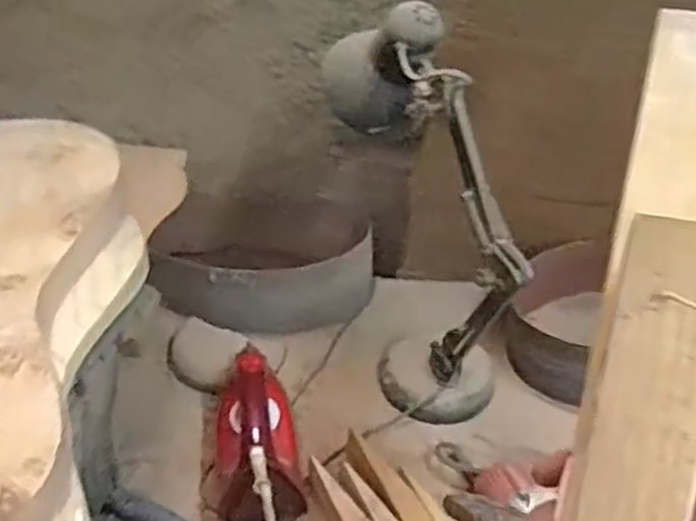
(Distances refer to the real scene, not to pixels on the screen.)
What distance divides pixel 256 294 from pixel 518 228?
0.327m

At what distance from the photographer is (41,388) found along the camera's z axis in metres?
0.537

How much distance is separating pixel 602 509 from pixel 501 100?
1.863 feet

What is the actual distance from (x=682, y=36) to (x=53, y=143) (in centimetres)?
55.4

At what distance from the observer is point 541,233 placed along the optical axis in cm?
88.9

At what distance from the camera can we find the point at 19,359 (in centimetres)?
55.5

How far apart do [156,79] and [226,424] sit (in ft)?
1.572

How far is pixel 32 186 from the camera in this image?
690mm

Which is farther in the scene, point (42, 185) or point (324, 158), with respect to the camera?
point (324, 158)

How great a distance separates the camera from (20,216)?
66.1 centimetres

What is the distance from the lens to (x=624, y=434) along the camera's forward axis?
1.199ft

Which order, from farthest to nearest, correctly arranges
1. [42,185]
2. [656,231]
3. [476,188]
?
[476,188], [42,185], [656,231]

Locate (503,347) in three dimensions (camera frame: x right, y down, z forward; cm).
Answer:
(20.0, 11.3, 101.2)

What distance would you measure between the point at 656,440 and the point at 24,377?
410 mm

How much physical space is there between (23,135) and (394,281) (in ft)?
1.677

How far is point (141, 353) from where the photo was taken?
3.308 feet

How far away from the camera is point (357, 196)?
113.5cm

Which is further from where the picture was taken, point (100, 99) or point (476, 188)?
point (100, 99)

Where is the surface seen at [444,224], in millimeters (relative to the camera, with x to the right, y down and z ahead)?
(121, -45, 991)

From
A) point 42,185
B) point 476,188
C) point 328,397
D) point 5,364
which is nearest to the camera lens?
point 5,364

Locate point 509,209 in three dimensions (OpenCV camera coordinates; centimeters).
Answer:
(18.2, -5.7, 89.1)

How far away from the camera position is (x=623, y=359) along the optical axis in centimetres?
37.8

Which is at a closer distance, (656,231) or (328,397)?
(656,231)
